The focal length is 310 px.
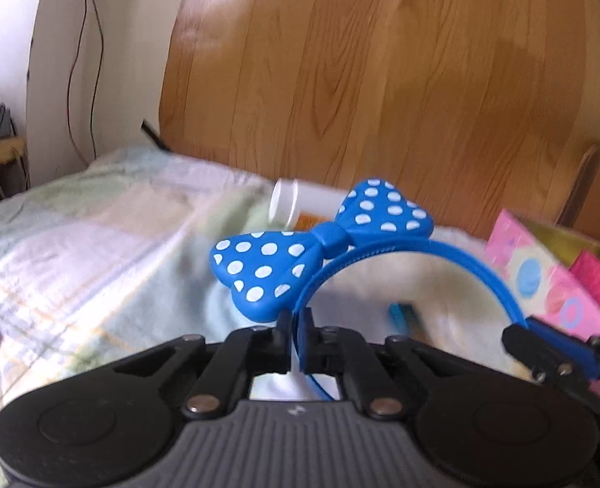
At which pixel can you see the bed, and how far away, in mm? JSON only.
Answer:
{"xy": [94, 233], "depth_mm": 262}

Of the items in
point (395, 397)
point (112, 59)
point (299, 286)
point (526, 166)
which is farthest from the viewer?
point (112, 59)

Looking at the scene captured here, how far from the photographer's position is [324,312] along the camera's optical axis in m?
0.224

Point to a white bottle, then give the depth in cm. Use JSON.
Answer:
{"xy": [297, 208], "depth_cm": 30.6}

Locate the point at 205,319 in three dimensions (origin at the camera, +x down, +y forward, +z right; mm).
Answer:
(50, 194, -62)

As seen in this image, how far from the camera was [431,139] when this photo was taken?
0.391 metres

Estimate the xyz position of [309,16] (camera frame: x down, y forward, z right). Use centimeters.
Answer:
(-31.4, 34.5, 1.6)

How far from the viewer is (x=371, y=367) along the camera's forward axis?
0.246ft

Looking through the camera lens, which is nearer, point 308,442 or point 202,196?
point 308,442

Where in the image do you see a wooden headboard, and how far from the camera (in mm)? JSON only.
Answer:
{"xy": [385, 92], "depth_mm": 372}

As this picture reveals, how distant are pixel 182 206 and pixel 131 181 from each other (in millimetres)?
118

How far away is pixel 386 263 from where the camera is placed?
307 millimetres

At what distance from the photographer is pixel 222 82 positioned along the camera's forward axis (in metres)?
0.413

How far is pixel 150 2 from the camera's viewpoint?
371mm

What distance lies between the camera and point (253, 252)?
0.617ft

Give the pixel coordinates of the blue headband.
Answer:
[459,262]

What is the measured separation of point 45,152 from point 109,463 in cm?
63.7

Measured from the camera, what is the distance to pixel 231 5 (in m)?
0.355

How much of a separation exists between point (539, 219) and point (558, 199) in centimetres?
5.5

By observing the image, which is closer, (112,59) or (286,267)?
(286,267)

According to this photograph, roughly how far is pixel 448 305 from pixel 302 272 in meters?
0.170
